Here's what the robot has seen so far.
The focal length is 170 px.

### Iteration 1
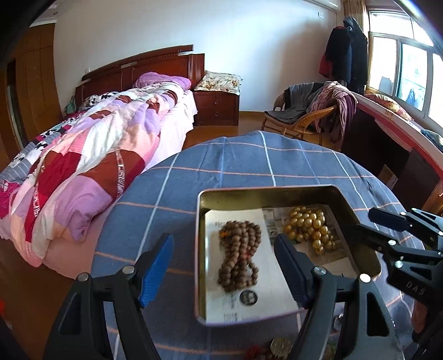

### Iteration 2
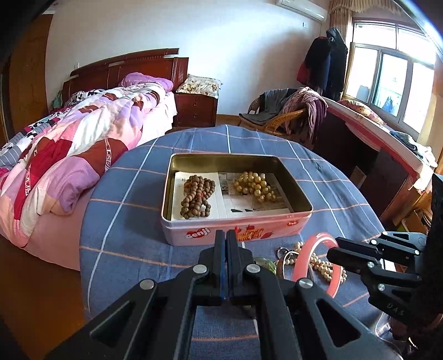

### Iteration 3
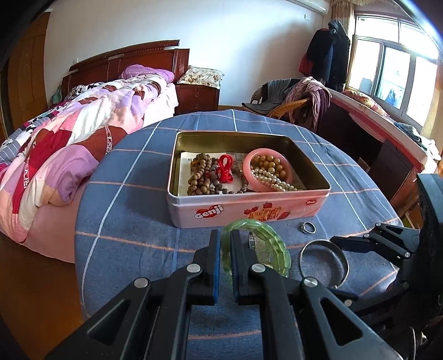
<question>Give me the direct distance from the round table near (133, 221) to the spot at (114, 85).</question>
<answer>about 165.0 centimetres</answer>
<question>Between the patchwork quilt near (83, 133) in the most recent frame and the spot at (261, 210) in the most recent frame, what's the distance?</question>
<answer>about 73.2 centimetres</answer>
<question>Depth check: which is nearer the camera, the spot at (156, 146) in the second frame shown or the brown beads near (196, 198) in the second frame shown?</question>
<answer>the brown beads near (196, 198) in the second frame shown</answer>
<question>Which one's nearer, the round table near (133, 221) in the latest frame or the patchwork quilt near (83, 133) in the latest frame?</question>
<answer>the round table</answer>
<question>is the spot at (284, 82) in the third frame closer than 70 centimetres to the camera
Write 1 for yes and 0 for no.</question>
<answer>0</answer>
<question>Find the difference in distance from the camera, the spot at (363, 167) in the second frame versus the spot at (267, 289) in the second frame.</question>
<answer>about 123.2 centimetres</answer>
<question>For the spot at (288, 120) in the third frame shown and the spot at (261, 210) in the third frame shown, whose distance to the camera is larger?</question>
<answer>the spot at (288, 120) in the third frame shown</answer>
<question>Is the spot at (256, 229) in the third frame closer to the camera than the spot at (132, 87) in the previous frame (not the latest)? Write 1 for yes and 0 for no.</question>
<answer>1</answer>
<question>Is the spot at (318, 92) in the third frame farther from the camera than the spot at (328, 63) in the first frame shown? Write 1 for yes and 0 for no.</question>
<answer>0</answer>
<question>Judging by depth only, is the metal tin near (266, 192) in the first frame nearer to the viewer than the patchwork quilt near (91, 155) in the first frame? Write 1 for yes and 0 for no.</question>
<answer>1</answer>
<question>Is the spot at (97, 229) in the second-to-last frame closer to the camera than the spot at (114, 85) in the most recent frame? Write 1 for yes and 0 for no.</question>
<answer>1</answer>
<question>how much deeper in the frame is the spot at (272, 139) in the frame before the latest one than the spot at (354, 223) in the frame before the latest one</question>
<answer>about 21.6 centimetres</answer>
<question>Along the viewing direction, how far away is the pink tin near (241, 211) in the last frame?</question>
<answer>about 17.5 centimetres</answer>
